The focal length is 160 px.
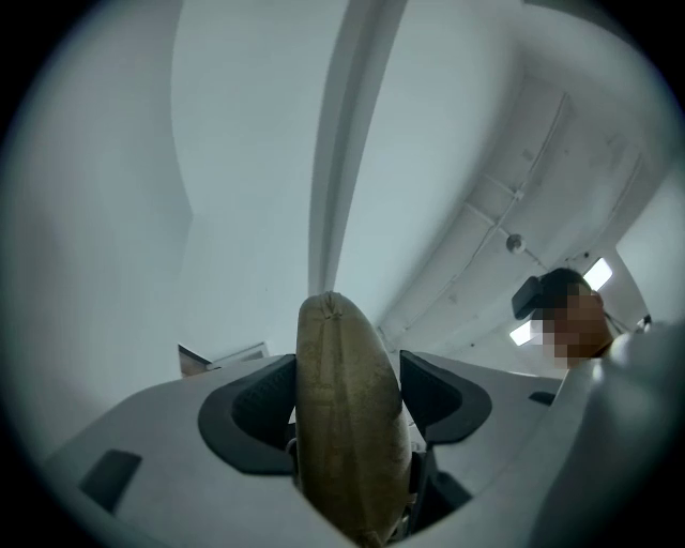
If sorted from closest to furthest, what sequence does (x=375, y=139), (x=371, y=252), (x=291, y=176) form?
(x=375, y=139)
(x=291, y=176)
(x=371, y=252)

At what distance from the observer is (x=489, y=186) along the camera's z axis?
1359 mm

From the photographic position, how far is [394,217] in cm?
114.1

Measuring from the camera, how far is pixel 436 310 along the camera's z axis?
2781 millimetres

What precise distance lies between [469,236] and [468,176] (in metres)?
0.796

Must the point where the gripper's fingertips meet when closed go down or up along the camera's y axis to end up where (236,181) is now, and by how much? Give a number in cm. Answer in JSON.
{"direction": "up", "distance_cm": 47.0}

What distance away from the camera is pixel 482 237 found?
5.328 feet

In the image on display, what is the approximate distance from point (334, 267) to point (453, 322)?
2521 mm

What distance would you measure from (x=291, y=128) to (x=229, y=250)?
0.703 meters

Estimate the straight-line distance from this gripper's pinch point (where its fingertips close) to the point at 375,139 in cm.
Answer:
85.1

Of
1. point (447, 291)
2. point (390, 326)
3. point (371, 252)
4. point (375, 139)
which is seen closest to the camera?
point (375, 139)

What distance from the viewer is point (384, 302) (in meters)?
2.696

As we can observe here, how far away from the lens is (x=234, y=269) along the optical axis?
0.891 m

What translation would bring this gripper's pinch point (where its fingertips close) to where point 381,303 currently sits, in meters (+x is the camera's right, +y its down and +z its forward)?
(0.528, 0.424, 2.531)

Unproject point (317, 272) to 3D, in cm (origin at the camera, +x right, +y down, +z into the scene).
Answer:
(-27.6, -2.1, 137.7)

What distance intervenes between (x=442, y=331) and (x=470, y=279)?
1.206 meters

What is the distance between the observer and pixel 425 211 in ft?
4.282

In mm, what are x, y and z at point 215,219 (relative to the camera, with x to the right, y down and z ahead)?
(-650, -268, 633)

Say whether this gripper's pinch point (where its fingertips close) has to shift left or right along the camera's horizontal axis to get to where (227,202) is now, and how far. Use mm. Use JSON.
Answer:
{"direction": "left", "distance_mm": 580}

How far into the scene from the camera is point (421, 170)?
2.986ft

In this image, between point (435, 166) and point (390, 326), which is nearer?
point (435, 166)

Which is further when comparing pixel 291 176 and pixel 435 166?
pixel 435 166

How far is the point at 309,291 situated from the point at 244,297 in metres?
0.595

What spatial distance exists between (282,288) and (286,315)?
0.467 meters

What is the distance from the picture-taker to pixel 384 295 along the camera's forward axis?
2440mm

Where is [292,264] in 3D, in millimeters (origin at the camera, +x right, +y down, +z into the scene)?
(-419, -74, 1158)
